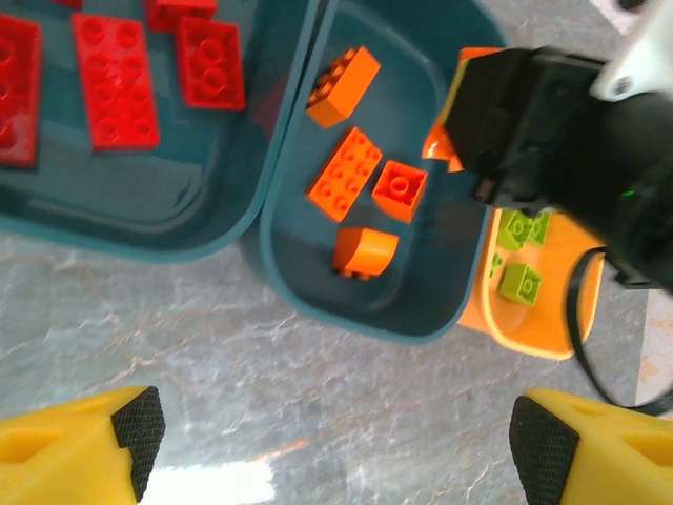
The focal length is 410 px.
**Question:** Am I to the right of the light green brick at (519, 286), meaning I should slide left? Format: JSON
**Answer:** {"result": false}

**Question:** How much approach distance remains between the fingertips and the light green brick at (519, 286)? [inches] No need to be exact. Format: JSON
**Answer:** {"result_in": 10}

**Question:** Where does the orange tray at (531, 330) sit, left or right, with respect to the gripper? Format: JSON
**Answer:** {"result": "right"}

**Question:** Can you tell how far the orange tray at (531, 330) is from the camera? [inches] No need to be exact. Format: JSON
**Answer:** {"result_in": 16}

**Question:** Camera-to-orange brick at (342, 86) range? [inches] No need to be exact. Format: JSON
**Answer:** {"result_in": 11}

**Question:** The orange brick at (342, 86) relative to the end effector axis, up/down, as seen from the wrist camera? [inches] No need to be exact. Format: JSON Count down as positive.
**Answer:** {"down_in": -2}

